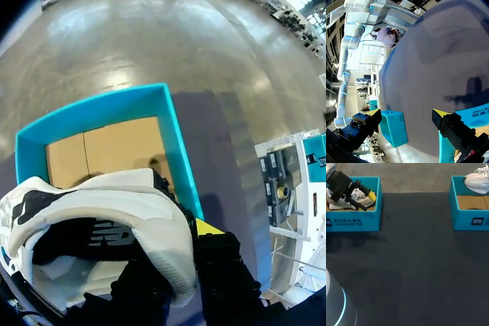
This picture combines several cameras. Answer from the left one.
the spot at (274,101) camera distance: 1.49 m.
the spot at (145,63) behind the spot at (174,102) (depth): 0.85 m.
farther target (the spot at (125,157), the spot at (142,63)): The spot at (142,63).
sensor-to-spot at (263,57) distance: 1.62 m.
